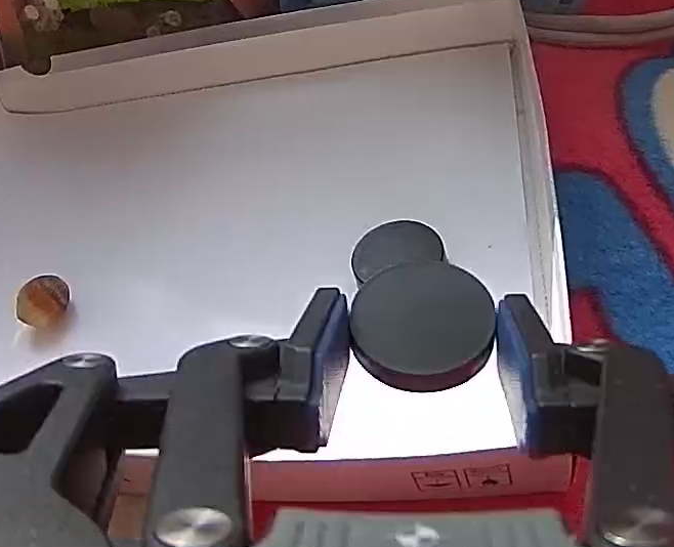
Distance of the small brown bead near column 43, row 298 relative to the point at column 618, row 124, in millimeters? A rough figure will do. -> Around 241 mm.
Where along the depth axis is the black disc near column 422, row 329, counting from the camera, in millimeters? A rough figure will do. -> Depth: 149 mm.
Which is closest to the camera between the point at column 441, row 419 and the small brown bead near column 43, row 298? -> Closer: the point at column 441, row 419
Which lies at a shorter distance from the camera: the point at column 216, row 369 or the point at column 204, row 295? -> The point at column 216, row 369, it seems.
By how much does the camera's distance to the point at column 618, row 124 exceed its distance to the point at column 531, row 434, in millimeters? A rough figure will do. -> Estimated 191 mm.
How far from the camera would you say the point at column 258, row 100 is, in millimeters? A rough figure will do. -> Somewhere near 362 mm.
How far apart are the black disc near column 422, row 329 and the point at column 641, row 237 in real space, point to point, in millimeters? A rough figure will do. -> They're about 141 mm apart.
